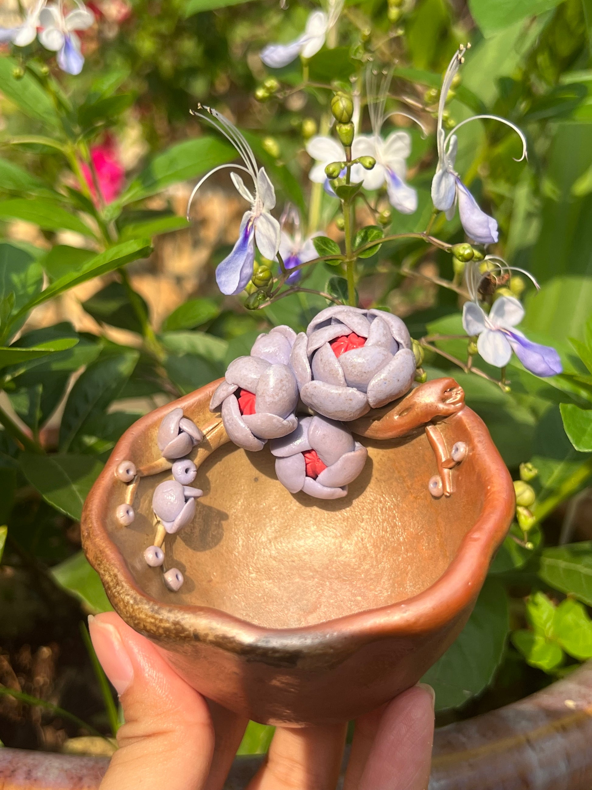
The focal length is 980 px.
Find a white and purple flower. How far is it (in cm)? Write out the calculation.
Location: (450, 178)
Endpoints: (455, 53), (471, 239)
Span in the image = √((471 − 455)² + (239 − 53)²) = 187 px
Real span ≈ 4.1 cm
Distance = focal length × real span / span in the image = 980 × 4.1 / 187 = 21.5 cm
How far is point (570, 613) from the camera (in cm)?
27.5
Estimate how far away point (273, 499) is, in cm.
24.4
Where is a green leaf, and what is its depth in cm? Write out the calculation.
Location: (472, 651)
Endpoints: (442, 709), (503, 589)
Span in the image = √((503 − 442)² + (709 − 589)²) = 135 px
Real span ≈ 3.6 cm
Distance = focal length × real span / span in the image = 980 × 3.6 / 135 = 26.1 cm
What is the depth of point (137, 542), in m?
0.21
